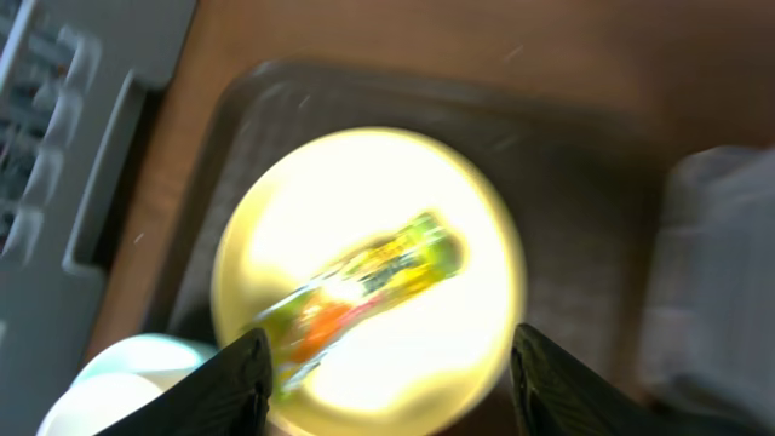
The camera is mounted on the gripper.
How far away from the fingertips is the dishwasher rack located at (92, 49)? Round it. 30 cm.
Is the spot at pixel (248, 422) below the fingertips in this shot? Yes.
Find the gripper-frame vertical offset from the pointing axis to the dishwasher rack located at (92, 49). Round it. Up: 6 cm.
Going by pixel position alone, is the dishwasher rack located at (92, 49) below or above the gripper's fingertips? Above.
